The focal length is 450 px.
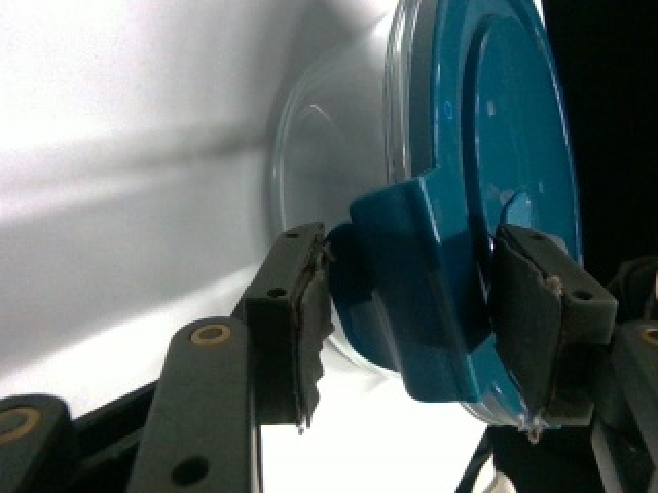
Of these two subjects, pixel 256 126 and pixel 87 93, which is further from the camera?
pixel 256 126

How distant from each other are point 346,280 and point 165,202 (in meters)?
0.05

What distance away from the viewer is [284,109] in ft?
0.49

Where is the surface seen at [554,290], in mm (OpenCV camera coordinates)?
(36, 7, 69)

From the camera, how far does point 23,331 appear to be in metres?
0.09

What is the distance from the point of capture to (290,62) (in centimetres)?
15.5

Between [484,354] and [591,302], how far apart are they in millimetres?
33

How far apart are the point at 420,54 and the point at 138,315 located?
86 millimetres

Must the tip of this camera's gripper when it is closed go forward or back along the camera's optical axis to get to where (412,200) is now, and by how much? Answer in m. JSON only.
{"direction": "back", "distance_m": 0.030}

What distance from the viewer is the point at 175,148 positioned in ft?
0.39

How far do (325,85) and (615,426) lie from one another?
14.3cm

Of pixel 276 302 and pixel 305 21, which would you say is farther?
pixel 305 21

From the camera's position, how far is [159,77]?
4.56 inches

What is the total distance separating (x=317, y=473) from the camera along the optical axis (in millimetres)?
148

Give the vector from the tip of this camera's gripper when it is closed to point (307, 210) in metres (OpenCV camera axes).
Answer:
(-0.027, -0.019, 0.041)

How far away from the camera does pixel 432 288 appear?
8.6cm

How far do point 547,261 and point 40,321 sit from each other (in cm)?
9.8

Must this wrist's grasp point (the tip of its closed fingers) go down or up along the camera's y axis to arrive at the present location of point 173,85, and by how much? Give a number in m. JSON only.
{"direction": "up", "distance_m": 0.049}

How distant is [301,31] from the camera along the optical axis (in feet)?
0.53

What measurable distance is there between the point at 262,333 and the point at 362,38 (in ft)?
0.52

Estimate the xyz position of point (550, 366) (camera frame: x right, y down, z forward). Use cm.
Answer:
(3.6, 2.0, 7.0)

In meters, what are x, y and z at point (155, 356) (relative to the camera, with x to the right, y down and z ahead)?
(-0.041, 0.026, 0.109)

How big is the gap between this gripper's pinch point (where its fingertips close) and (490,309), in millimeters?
24

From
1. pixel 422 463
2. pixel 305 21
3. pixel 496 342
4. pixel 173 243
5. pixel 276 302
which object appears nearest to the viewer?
pixel 276 302

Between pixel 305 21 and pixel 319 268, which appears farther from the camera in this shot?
pixel 305 21

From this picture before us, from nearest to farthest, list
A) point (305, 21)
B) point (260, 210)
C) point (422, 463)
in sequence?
1. point (260, 210)
2. point (305, 21)
3. point (422, 463)

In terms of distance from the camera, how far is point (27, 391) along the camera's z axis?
8.9 cm
